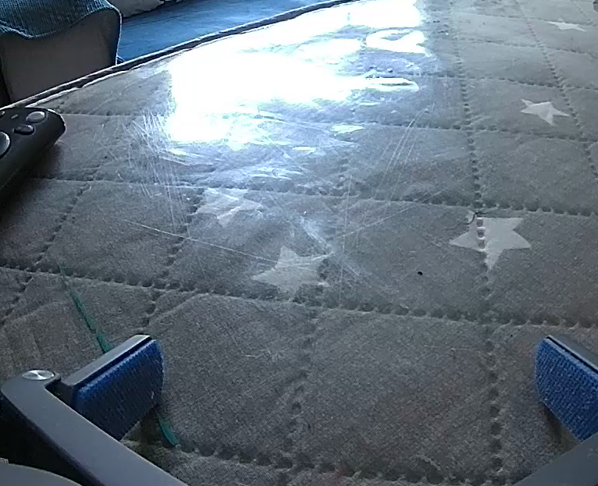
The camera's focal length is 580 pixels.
camera-to-spot at (272, 482) distance ... 0.138 m.
farther from lens, the spot at (86, 147) or the spot at (30, 54) ... The spot at (30, 54).
the spot at (220, 322) camera distance ... 0.179 m.
the spot at (40, 240) distance to camera ... 0.212 m.
the spot at (425, 82) distance to camera ... 0.294 m.
depth at the spot at (379, 421) ... 0.149 m.
